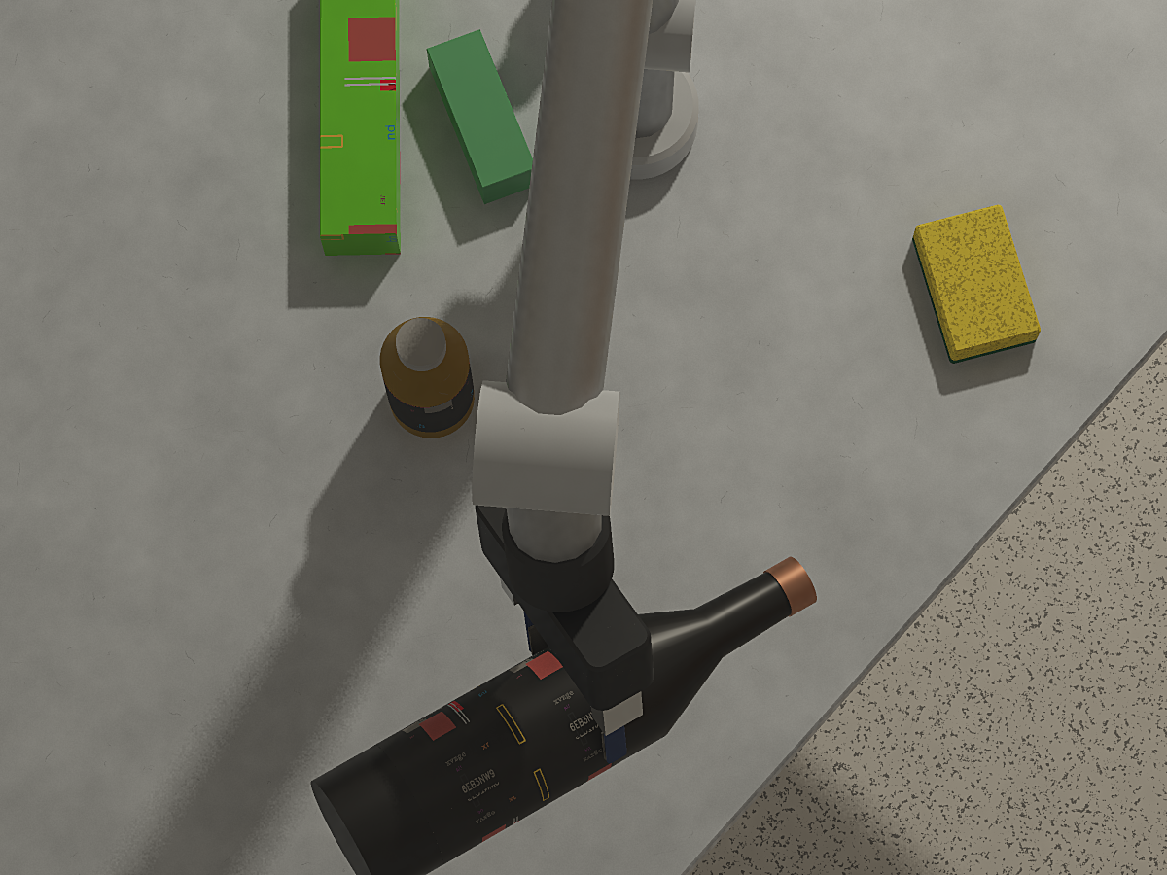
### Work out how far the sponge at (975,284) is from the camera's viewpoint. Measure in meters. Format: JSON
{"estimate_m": 1.98}

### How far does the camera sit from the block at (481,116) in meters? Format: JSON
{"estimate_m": 2.00}

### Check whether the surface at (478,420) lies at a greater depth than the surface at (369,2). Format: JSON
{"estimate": false}

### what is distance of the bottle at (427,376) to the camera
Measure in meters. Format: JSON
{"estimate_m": 1.88}

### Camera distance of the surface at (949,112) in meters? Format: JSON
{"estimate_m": 2.03}

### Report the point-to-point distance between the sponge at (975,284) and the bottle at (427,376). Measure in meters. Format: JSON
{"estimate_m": 0.36}

